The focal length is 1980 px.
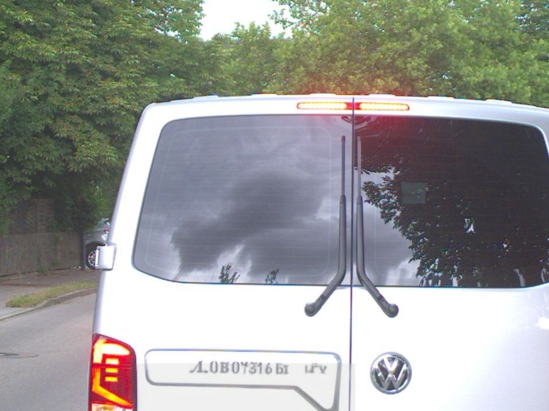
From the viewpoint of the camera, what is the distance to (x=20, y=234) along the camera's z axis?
1861 inches

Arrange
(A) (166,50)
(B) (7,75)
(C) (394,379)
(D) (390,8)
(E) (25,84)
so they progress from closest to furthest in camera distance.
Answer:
1. (C) (394,379)
2. (B) (7,75)
3. (E) (25,84)
4. (A) (166,50)
5. (D) (390,8)

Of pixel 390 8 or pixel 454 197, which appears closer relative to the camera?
pixel 454 197

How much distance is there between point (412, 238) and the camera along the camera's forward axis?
647cm

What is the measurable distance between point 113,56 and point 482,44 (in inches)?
1330

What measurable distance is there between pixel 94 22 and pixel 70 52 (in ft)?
5.28

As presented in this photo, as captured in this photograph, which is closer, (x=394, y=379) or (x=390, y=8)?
(x=394, y=379)

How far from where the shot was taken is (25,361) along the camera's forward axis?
21441mm

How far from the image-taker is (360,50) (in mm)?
78443

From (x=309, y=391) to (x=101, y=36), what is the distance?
130ft

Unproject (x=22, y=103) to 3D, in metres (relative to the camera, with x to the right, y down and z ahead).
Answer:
(-5.48, -2.22, 43.25)

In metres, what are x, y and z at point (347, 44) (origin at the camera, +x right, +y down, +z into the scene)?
(2.88, -6.34, 78.19)

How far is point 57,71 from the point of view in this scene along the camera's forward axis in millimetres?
44116

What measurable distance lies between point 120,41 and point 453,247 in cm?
4042

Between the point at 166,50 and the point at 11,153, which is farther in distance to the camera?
the point at 166,50

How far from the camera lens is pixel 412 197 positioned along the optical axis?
21.0ft

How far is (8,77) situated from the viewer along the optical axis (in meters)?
41.0

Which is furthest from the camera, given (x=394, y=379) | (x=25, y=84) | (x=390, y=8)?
(x=390, y=8)

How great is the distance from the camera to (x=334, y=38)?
80140 mm

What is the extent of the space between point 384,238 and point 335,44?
7394 cm

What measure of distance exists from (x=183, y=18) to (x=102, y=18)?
7407 mm

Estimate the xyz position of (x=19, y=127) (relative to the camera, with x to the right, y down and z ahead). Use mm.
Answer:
(-5709, -1740, 44455)

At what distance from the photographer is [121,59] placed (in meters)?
46.4
